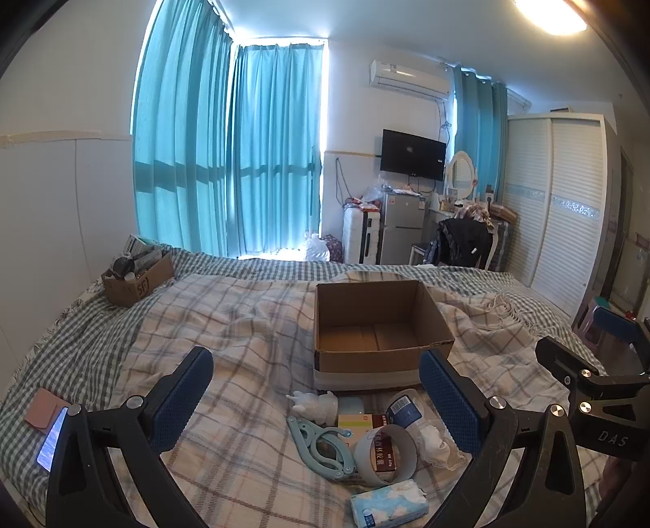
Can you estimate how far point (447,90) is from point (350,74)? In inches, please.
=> 41
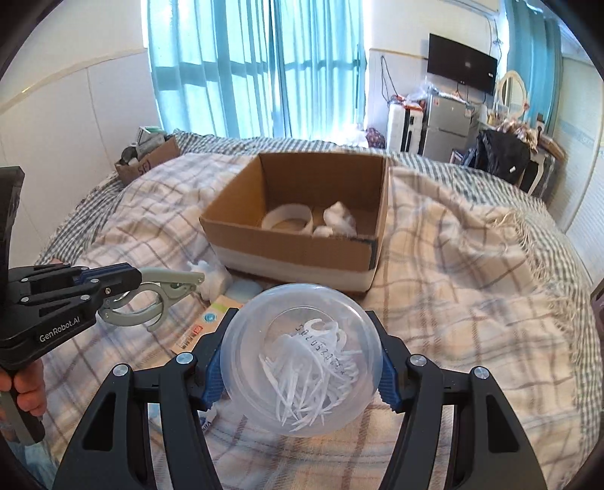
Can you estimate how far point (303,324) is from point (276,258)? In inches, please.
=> 7
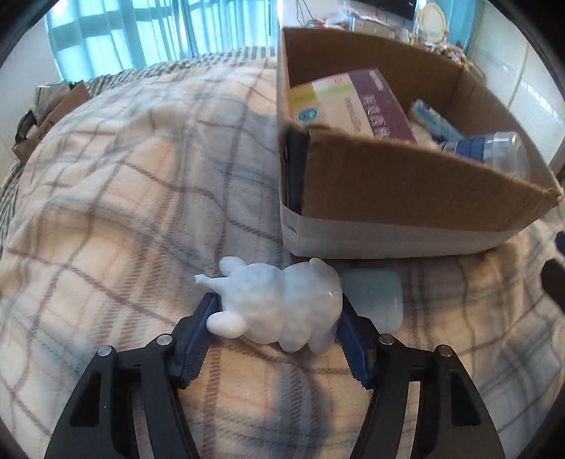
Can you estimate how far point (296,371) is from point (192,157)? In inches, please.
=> 6
